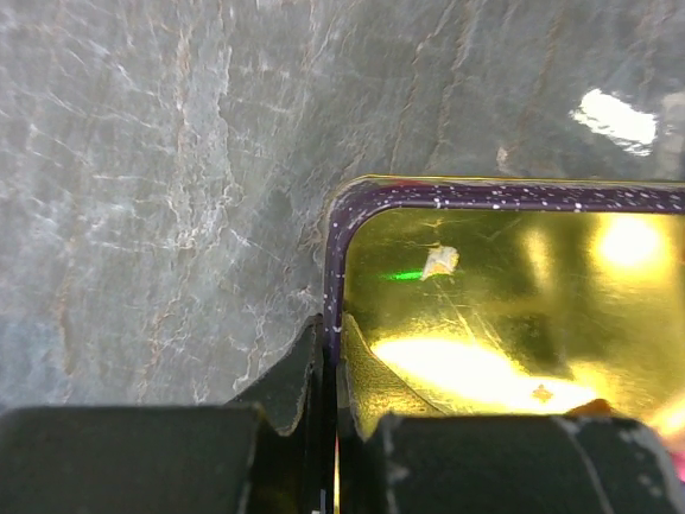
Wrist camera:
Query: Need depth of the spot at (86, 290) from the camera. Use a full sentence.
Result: The estimated depth of the spot at (86, 290) from the camera is 10.0in.
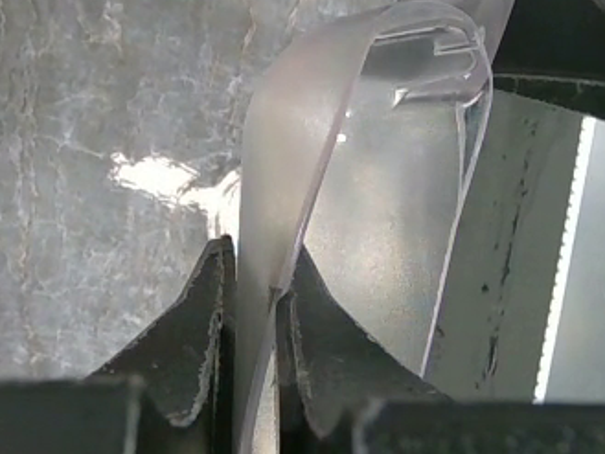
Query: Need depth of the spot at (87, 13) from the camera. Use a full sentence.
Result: The estimated depth of the spot at (87, 13) from the camera is 15.0in.
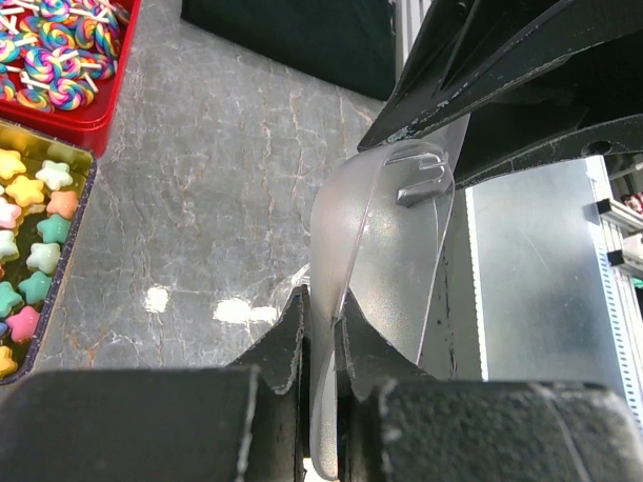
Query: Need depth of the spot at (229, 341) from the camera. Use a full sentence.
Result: The estimated depth of the spot at (229, 341) from the camera is 14.5in.
